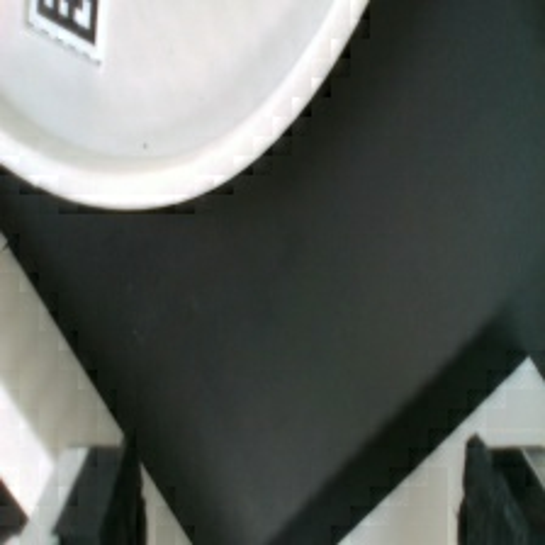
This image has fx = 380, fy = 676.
3D distance between the spot at column 363, row 256 and the spot at column 412, row 190 ... 2.2 cm.
the spot at column 363, row 256 range from camera ... 14.8 cm.
the spot at column 344, row 159 camera depth ... 14.0 cm.
the spot at column 446, row 203 observed depth ... 14.2 cm.
distance camera to the spot at column 473, row 164 ... 13.8 cm.
Euclidean the spot at column 344, row 159–the spot at column 13, row 487 ... 13.8 cm.
